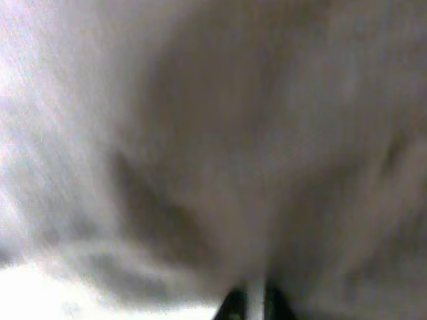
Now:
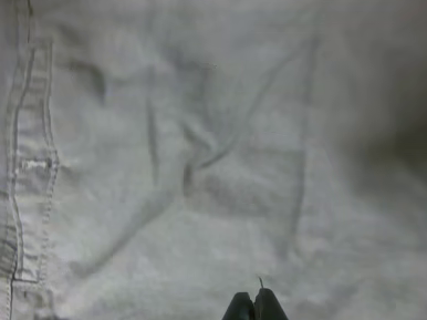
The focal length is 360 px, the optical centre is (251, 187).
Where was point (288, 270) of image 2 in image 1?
out of view
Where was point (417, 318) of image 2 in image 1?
out of view
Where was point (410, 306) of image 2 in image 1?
out of view
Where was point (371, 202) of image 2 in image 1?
out of view
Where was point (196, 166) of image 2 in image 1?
out of view
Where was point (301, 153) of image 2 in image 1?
out of view
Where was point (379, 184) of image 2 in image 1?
out of view
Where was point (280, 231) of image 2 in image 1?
out of view
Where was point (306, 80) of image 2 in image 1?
out of view
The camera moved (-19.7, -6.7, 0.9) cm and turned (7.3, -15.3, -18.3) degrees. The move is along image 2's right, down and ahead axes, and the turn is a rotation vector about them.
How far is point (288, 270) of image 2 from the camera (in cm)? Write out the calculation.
Match in image 1: out of view, so can't triangulate
Estimated depth ≈ 15.9 cm
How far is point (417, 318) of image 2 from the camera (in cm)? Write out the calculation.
Match in image 1: out of view, so can't triangulate
Estimated depth ≈ 13.7 cm
